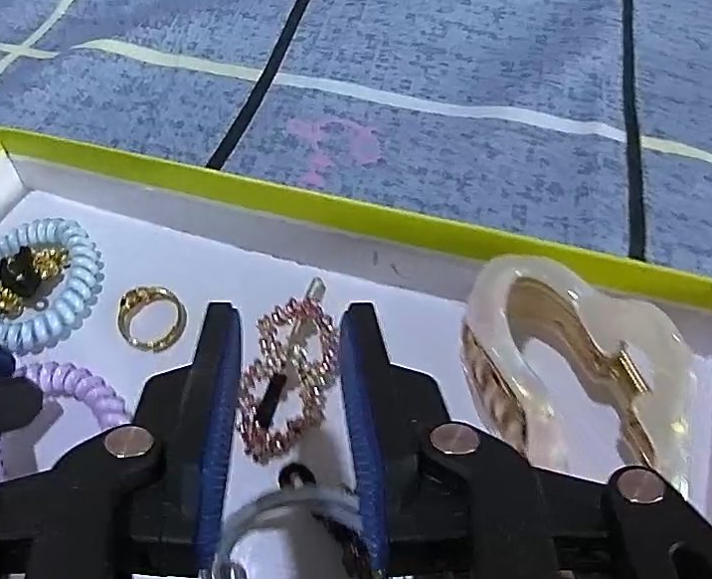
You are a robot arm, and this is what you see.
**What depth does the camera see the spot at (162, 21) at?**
28 centimeters.

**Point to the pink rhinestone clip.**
(290, 384)

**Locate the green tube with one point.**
No green tube in this image.

